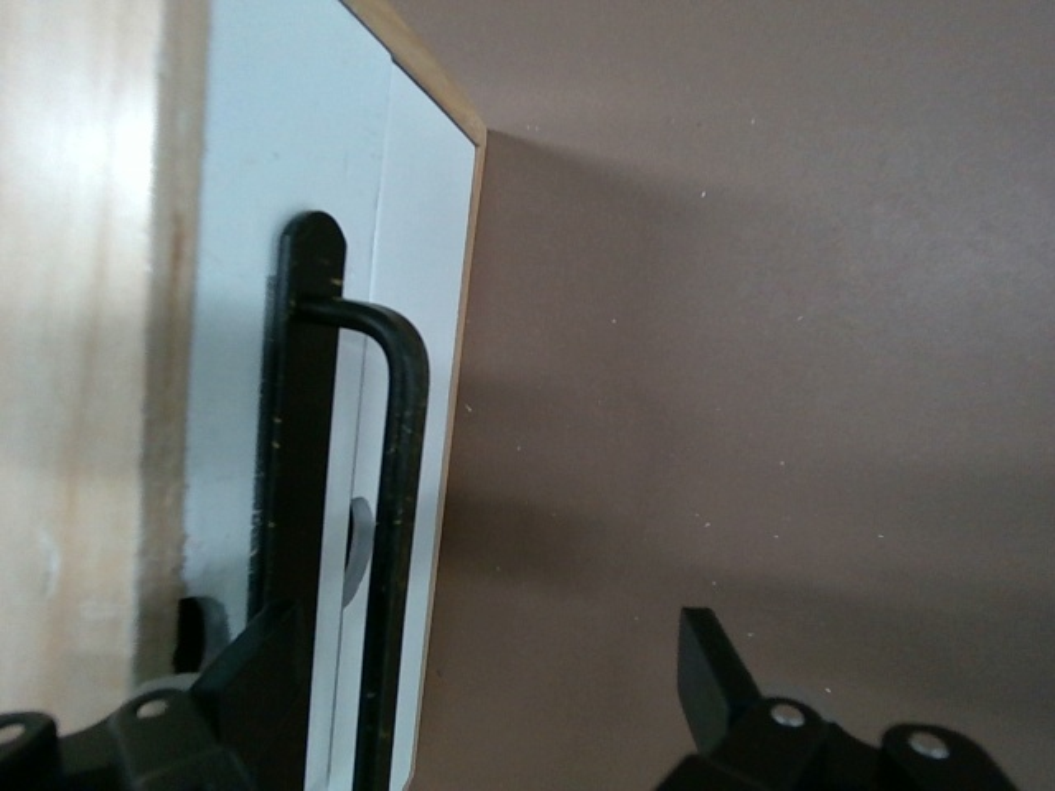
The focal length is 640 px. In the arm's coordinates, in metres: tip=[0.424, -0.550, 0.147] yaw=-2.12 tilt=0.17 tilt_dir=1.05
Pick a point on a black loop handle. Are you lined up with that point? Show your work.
Black loop handle: pixel (391, 496)
Spot straight below the gripper: (565, 498)
Gap right in the picture: about -0.022 m
Gap up in the picture: about 0.040 m
Picture right, in the arm's axes = (cos(yaw), sin(yaw)) = (cos(-2.12), sin(-2.12)) = (-0.522, -0.853)
Picture up, in the arm's axes = (-sin(yaw), cos(yaw)) = (0.853, -0.522)
Move = gap right * picture right + gap up * picture up = -0.022 * (-0.522, -0.853) + 0.040 * (0.853, -0.522) = (0.046, -0.002) m
Goal = tip + move = (0.424, -0.550) + (0.046, -0.002) = (0.470, -0.552) m
Length of the move = sqrt(0.046^2 + (-0.002)^2) = 0.046 m
Lined up (within 0.02 m)? 0.046 >= 0.02, so no
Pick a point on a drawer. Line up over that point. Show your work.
Drawer: pixel (414, 365)
Spot straight below the gripper: (565, 498)
Gap right in the picture: about -0.015 m
Gap up in the picture: about 0.073 m
Picture right, in the arm's axes = (cos(yaw), sin(yaw)) = (cos(-2.12), sin(-2.12)) = (-0.522, -0.853)
Picture up, in the arm's axes = (-sin(yaw), cos(yaw)) = (0.853, -0.522)
Move = gap right * picture right + gap up * picture up = -0.015 * (-0.522, -0.853) + 0.073 * (0.853, -0.522) = (0.070, -0.025) m
Goal = tip + move = (0.424, -0.550) + (0.070, -0.025) = (0.494, -0.575) m
Length of the move = sqrt(0.070^2 + (-0.025)^2) = 0.074 m
Lined up to begin with (within 0.02 m)? 0.074 >= 0.02, so no
